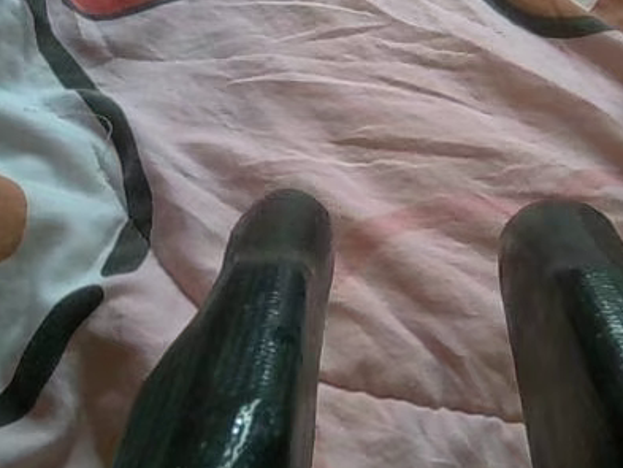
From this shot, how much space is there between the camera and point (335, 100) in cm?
20.7

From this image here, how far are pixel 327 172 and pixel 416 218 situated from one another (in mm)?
30

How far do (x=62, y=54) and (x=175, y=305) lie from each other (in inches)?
3.89

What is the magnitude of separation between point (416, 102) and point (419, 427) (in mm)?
102

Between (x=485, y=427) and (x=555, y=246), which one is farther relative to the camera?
(x=485, y=427)

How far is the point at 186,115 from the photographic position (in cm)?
20.4

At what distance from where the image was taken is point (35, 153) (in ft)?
0.621

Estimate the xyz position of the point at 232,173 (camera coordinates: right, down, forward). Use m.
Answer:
(-0.023, -0.018, 0.193)

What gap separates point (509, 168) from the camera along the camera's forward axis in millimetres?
192

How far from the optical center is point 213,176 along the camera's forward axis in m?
0.192

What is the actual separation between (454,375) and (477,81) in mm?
100

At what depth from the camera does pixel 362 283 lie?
176 millimetres

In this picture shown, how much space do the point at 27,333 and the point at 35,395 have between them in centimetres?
1.5

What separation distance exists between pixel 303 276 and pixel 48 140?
0.140 meters

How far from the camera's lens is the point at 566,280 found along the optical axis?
7.0cm

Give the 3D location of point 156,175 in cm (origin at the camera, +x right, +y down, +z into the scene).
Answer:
(-4.5, -1.7, 19.2)

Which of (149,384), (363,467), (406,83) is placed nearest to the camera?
(149,384)

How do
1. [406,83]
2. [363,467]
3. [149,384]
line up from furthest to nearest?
[406,83]
[363,467]
[149,384]

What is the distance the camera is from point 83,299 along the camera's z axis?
0.554 ft

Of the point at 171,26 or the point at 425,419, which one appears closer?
the point at 425,419

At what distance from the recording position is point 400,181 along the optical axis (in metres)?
0.191

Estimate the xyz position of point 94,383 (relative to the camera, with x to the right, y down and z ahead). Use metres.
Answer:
(-0.052, 0.036, 0.162)

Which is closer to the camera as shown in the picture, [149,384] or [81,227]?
[149,384]
